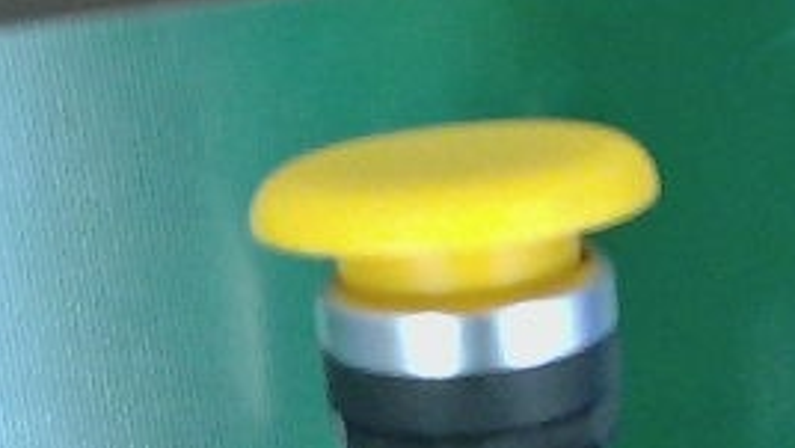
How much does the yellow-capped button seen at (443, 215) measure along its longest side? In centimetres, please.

4.1 centimetres

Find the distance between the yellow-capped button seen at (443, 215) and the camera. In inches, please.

5.1 inches

